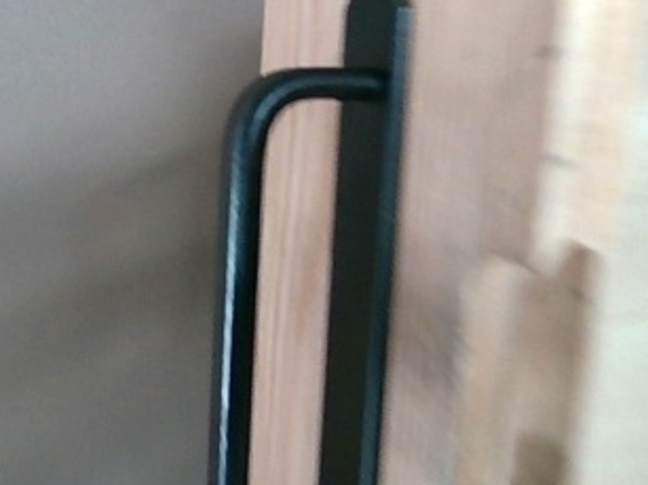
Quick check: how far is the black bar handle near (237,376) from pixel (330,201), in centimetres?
6.3 centimetres.
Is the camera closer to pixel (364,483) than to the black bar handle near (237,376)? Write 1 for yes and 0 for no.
0
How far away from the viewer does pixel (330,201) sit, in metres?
0.207 metres.
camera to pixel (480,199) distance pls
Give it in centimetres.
16.1 centimetres.
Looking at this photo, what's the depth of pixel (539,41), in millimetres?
144 millimetres.
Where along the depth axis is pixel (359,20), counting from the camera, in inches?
7.6 inches.
